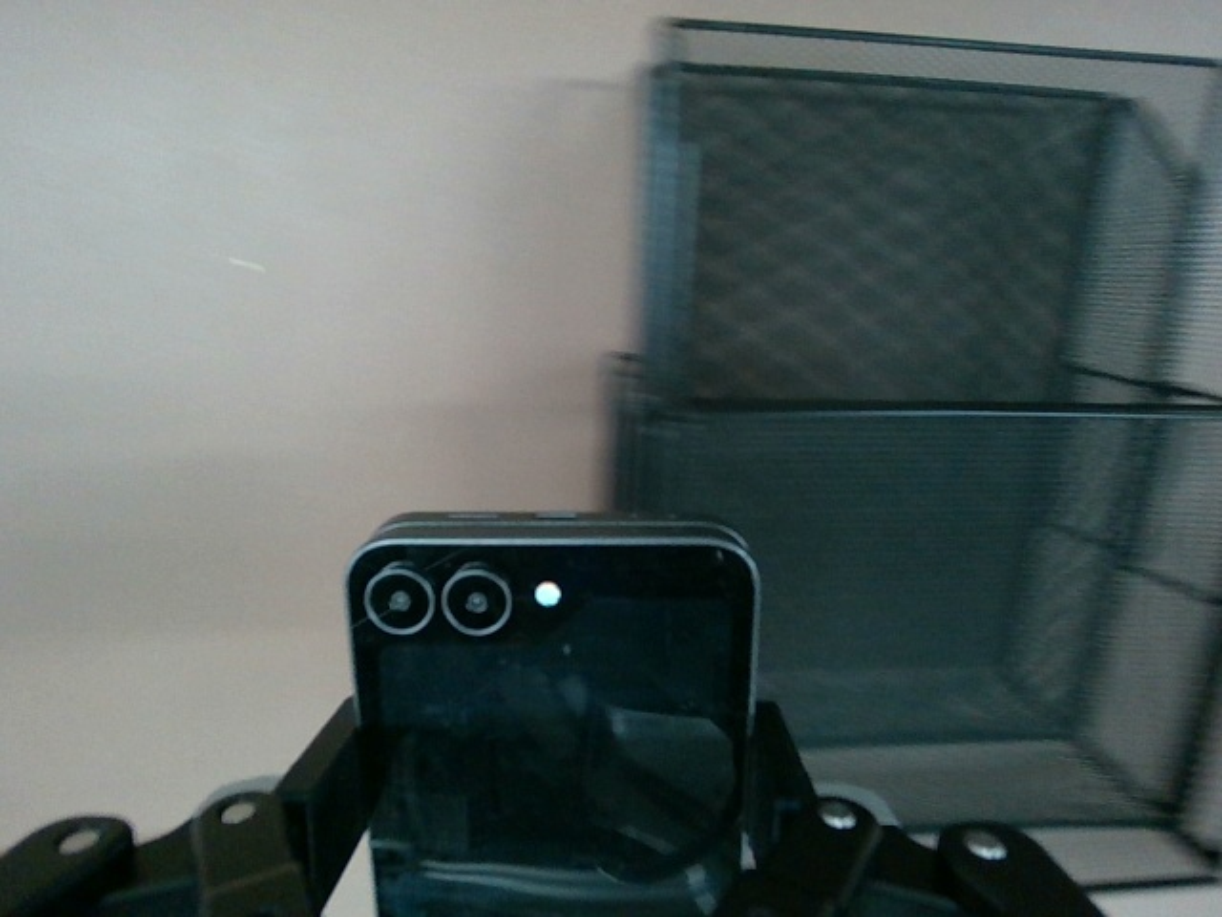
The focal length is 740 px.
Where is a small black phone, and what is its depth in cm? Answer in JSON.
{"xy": [554, 663], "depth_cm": 13.3}
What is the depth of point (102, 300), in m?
0.346
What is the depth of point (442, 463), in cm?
38.2
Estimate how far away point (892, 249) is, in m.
0.376
